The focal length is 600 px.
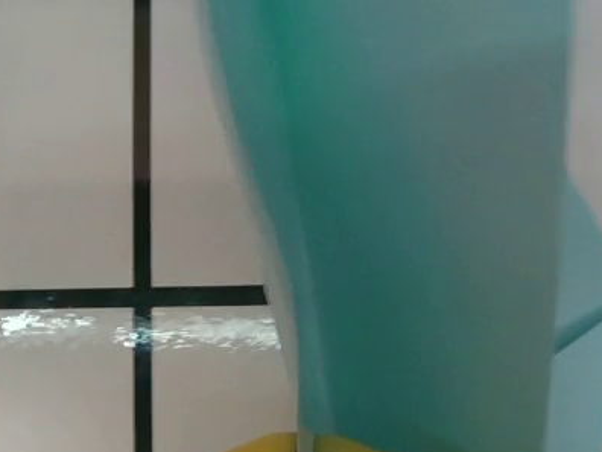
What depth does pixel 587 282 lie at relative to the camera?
0.11 m

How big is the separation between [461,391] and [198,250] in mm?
58

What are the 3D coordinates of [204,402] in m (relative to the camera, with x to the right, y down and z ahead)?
(-0.019, 0.035, 0.117)

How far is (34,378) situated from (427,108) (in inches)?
3.75

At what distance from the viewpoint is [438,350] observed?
0.369 ft

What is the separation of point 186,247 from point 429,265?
48mm

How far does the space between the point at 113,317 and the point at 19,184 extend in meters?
0.03

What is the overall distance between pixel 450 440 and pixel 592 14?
0.09 m

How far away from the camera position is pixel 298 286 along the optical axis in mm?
114

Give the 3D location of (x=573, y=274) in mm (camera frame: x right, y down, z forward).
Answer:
(51, 9, 112)

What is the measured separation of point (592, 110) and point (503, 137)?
18mm

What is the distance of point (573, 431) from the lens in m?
0.11

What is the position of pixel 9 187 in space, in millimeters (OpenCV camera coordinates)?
(-61, -8, 125)

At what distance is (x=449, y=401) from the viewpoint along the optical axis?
4.39 inches

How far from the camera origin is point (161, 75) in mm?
124

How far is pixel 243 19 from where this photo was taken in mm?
122

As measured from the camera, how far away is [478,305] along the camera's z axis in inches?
4.46

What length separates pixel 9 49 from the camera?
12.8 cm
